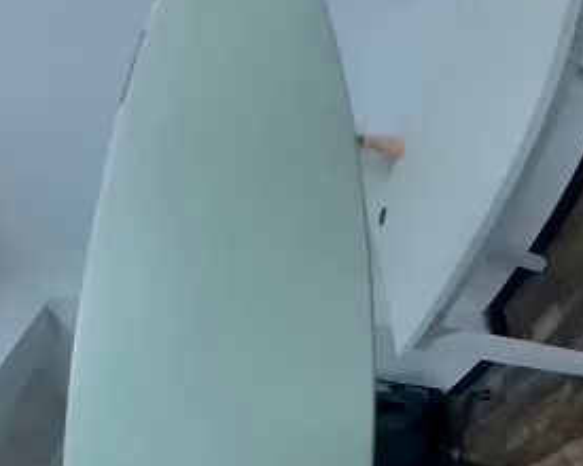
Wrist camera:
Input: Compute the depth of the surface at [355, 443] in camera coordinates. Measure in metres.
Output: That's 0.067 metres.
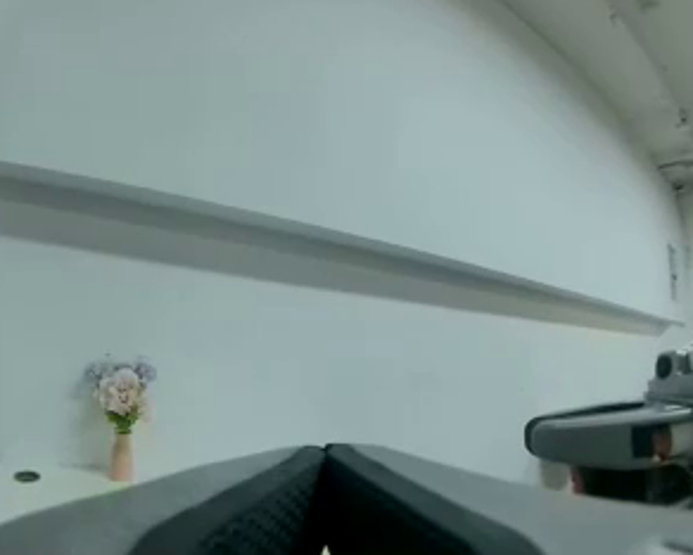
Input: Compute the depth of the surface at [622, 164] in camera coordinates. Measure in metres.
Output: That's 2.504 metres.
